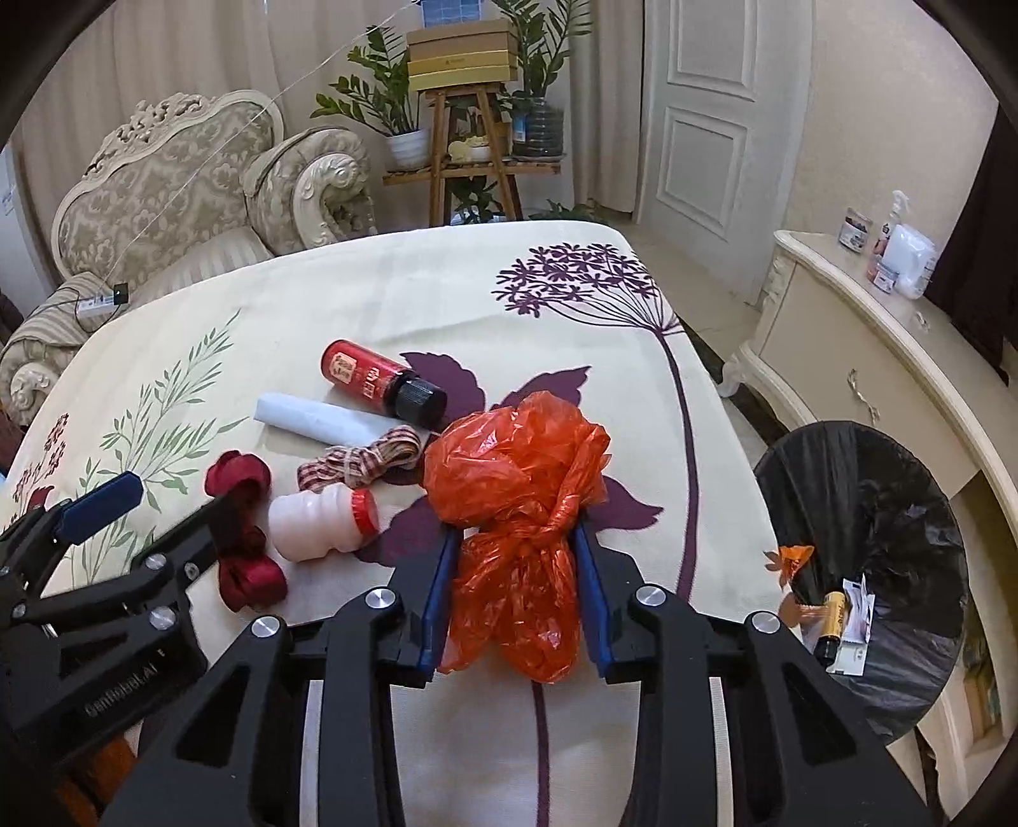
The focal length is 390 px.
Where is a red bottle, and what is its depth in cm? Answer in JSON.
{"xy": [355, 369], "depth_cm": 17.1}
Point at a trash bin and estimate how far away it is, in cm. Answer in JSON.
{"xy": [843, 489], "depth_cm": 25.0}
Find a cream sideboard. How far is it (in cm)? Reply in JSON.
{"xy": [835, 348], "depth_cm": 60.7}
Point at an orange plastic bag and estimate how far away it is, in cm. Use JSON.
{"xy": [517, 475], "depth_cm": 10.2}
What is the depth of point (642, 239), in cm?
172.4
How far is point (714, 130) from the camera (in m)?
1.099
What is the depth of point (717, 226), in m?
1.366
